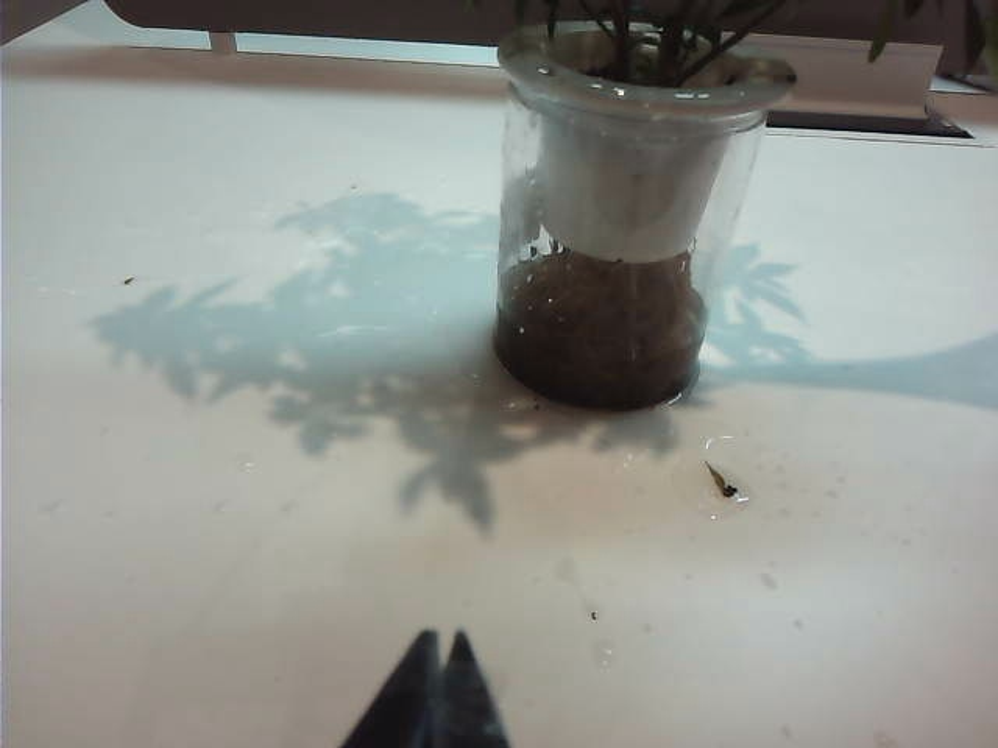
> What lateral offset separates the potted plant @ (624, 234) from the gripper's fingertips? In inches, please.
right 2.0
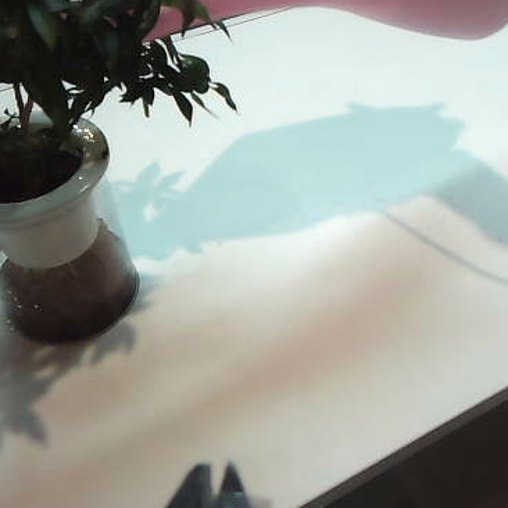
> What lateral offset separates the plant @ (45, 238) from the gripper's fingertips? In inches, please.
left 5.7
